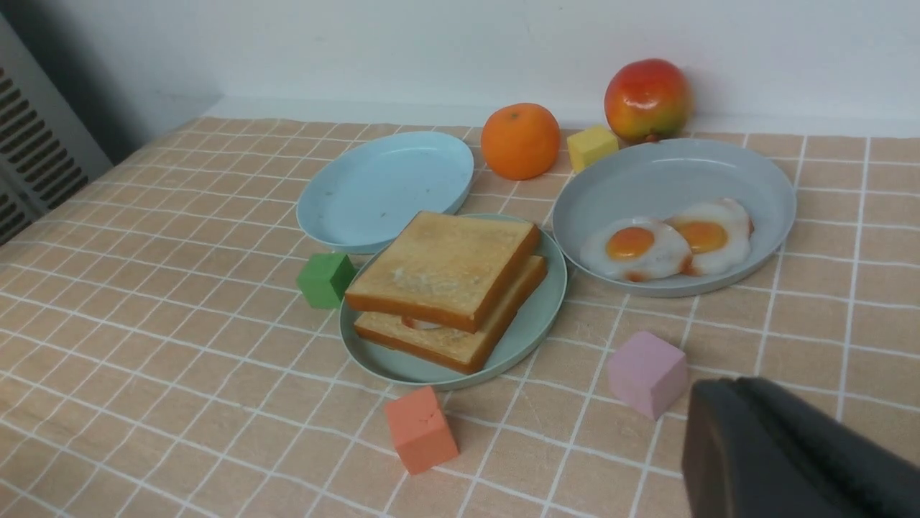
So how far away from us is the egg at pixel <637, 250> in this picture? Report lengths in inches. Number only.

19.8

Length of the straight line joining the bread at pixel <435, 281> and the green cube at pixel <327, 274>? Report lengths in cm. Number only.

11.2

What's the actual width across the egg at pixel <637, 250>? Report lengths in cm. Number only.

8.1

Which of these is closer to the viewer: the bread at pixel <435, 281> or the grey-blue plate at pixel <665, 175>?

bread

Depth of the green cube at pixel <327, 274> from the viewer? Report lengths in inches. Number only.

21.6

